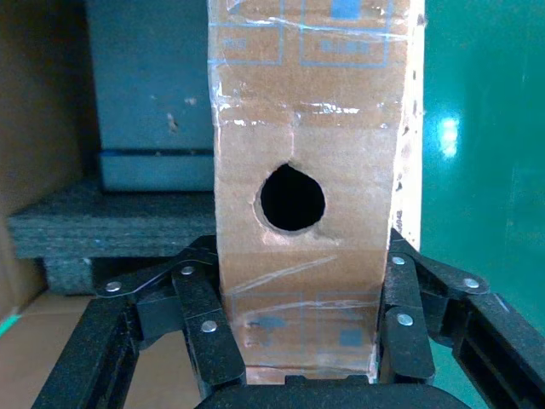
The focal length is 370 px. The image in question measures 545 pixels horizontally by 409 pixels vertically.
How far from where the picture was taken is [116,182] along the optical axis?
0.39 m

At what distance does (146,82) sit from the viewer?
38.8cm

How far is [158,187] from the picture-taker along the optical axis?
394 millimetres

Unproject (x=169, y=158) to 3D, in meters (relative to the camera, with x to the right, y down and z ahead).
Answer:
(-0.107, -0.048, 0.390)

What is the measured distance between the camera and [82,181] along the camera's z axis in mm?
442

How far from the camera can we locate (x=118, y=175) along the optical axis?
0.39m

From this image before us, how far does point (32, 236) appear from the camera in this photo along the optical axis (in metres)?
0.33

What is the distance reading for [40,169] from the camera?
0.38 m

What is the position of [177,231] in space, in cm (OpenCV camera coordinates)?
(-8.4, 2.4, 33.3)

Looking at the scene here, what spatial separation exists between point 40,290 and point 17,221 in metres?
0.08

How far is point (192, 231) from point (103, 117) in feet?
0.56

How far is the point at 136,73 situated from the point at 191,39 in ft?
0.22

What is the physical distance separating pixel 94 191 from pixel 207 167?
0.13m

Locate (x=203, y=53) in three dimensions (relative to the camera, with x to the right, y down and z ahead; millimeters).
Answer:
(-70, -155, 383)

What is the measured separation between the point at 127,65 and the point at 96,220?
165 millimetres

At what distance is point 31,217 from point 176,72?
194 millimetres

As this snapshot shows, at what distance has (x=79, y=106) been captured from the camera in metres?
0.45

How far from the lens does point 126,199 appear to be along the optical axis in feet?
1.24
